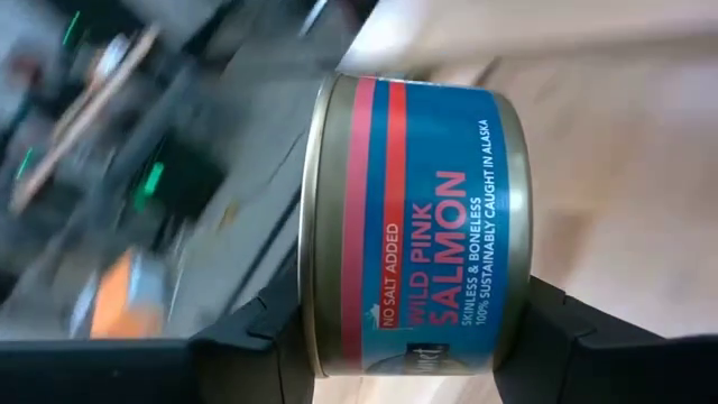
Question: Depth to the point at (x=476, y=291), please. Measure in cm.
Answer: around 7.2 centimetres

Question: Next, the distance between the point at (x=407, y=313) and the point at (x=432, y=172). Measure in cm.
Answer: around 2.9 centimetres

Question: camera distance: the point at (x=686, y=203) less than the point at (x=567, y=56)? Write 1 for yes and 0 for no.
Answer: 1

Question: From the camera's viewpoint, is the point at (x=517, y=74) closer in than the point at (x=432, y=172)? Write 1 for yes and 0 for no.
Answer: 0

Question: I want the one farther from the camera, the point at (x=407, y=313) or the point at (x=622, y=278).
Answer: the point at (x=622, y=278)

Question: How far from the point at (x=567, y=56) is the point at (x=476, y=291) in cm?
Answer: around 39.6 centimetres

